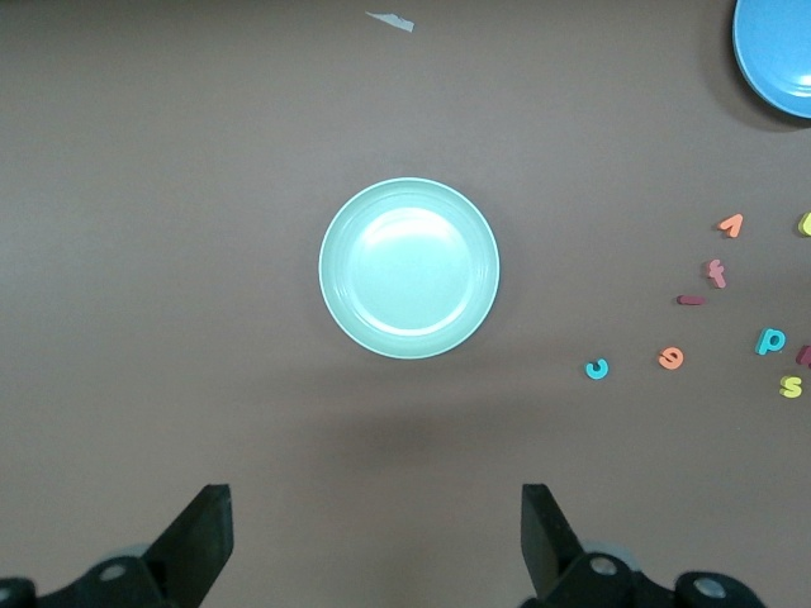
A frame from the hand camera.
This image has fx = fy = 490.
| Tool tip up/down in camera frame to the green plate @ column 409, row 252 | Up |
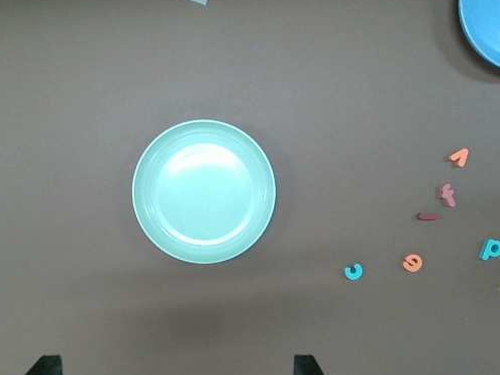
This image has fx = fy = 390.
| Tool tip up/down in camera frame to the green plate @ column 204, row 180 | Up |
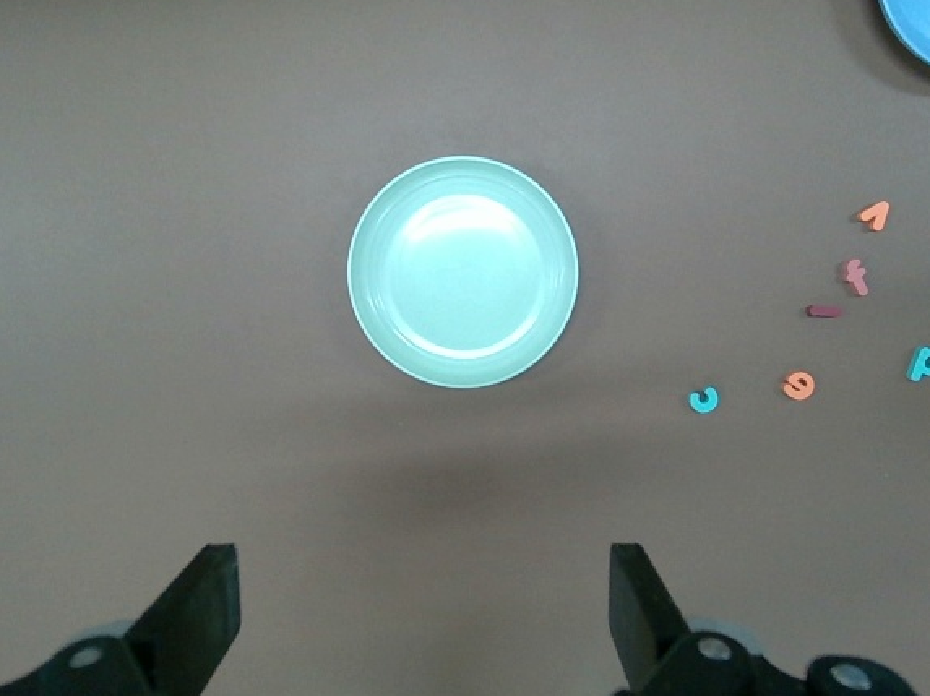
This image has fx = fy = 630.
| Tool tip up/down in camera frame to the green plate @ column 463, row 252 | Up |
